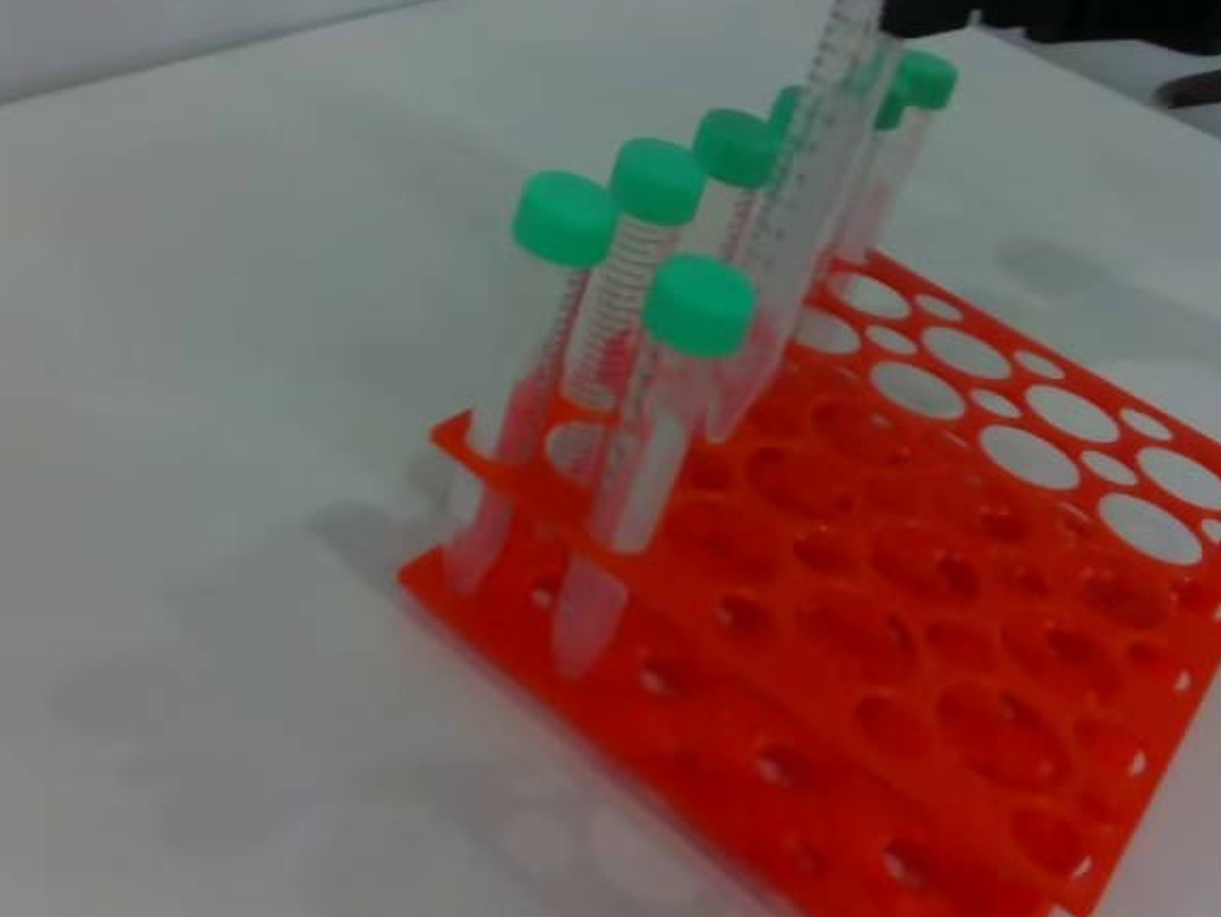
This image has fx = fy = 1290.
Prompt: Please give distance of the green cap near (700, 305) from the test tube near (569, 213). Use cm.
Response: 3.4 centimetres.

